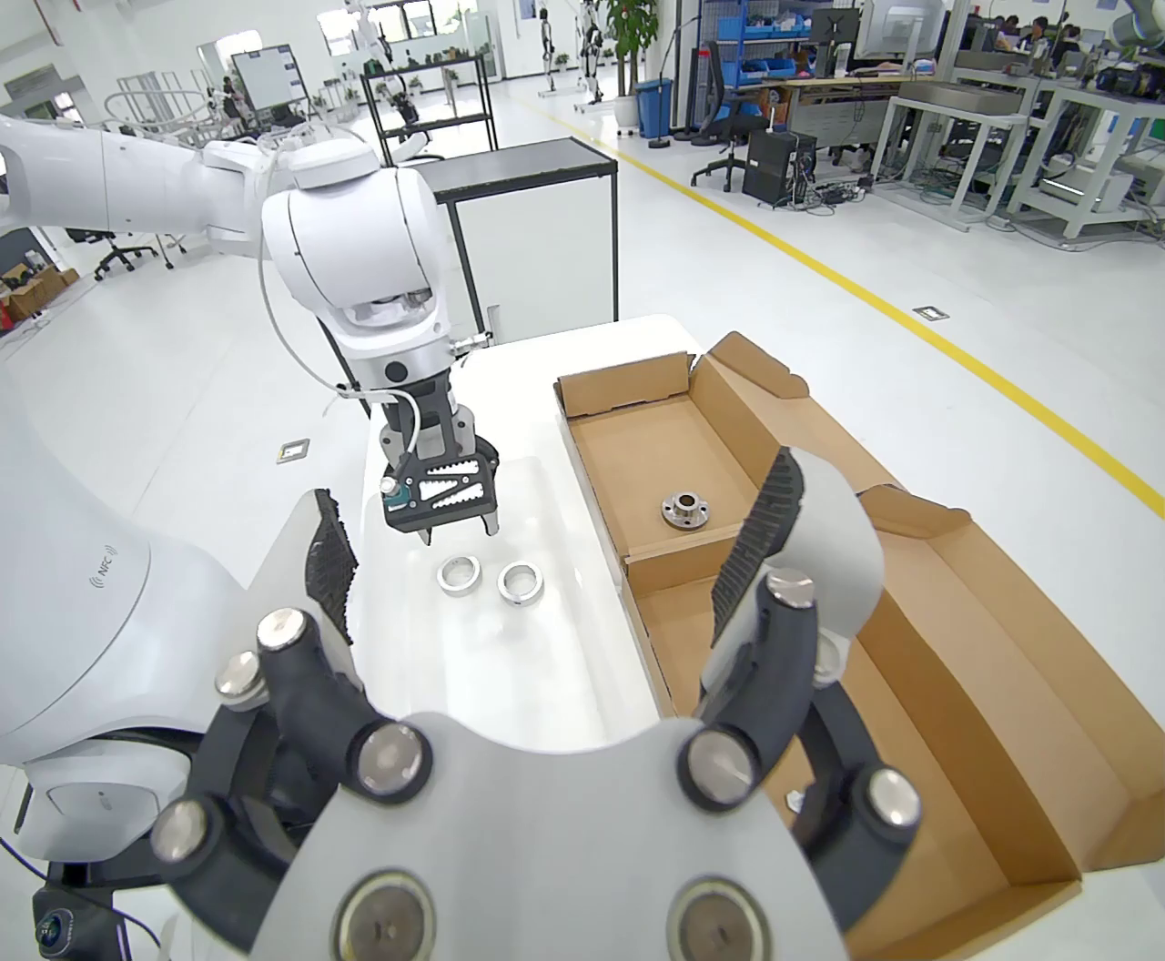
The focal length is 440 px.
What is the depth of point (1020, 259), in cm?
227.8
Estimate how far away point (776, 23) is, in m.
3.91
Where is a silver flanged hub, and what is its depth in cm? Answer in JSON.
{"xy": [685, 507], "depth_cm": 51.6}
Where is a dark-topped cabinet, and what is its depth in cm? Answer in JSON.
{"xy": [538, 173], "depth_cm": 92.6}
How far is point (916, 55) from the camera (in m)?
2.92
